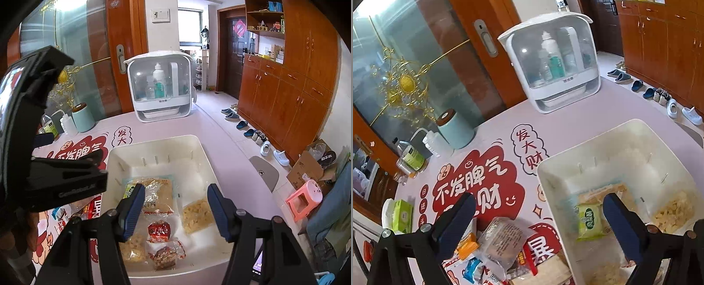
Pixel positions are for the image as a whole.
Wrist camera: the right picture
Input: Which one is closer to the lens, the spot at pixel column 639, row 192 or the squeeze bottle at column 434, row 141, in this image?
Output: The spot at pixel column 639, row 192 is closer to the camera.
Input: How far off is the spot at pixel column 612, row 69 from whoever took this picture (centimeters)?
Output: 197.7 centimeters from the camera.
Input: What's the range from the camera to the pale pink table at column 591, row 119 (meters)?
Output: 0.446 meters, roughly.
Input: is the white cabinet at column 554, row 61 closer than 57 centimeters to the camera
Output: Yes.
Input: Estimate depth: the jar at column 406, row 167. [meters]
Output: Maybe 0.566 meters.
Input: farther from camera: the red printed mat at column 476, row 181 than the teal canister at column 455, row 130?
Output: No.
